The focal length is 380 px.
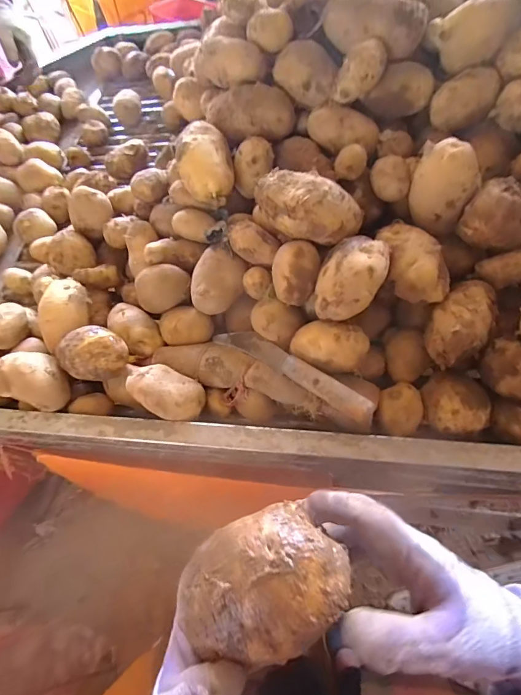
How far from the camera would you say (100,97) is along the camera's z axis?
868 mm

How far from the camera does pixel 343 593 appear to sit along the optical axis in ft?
0.685

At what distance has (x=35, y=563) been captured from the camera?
103.9cm

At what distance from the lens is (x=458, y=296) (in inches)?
15.63

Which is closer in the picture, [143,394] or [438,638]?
[438,638]

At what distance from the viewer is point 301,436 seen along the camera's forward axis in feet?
1.321

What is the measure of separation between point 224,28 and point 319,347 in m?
0.445

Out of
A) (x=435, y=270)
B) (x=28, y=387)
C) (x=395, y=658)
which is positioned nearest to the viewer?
(x=395, y=658)

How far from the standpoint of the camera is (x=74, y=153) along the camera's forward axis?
72.9cm

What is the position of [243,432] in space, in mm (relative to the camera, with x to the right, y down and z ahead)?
(-18, 91, 411)

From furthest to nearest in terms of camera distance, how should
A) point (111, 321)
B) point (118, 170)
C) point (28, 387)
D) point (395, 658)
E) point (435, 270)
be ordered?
point (118, 170)
point (111, 321)
point (28, 387)
point (435, 270)
point (395, 658)

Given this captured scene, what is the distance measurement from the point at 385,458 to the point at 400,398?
6.7 cm

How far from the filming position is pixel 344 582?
21.2cm

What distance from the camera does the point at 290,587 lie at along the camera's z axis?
200 millimetres

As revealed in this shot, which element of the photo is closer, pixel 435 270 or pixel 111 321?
pixel 435 270

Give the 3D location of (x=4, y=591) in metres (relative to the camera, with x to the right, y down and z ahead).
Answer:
(-0.658, 0.628, 0.987)

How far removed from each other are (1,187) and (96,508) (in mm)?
889

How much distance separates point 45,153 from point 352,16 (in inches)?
22.98

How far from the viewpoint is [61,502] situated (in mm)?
1109

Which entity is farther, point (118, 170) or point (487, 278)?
point (118, 170)

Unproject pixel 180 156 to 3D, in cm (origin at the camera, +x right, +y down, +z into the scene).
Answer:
(-9.5, -22.5, 45.3)

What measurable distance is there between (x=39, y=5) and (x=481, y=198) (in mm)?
2053

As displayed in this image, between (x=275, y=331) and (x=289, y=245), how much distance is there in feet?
0.317
